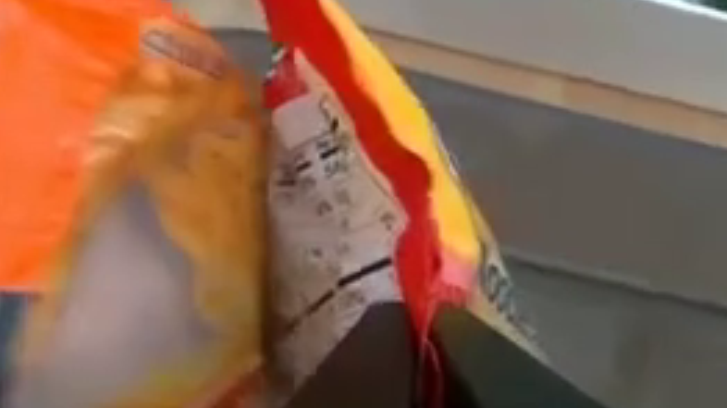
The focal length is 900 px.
Measured in 3D, the distance from the red-and-yellow ramen packet at (359, 192) to the point at (356, 278) is 1.1 cm.
Comparing the red-and-yellow ramen packet at (359, 192) and the orange packet at (81, 265), the smaller distance from the camera belongs to the orange packet.
Looking at the point at (326, 237) and the point at (659, 353), what sits nearer the lens is the point at (326, 237).
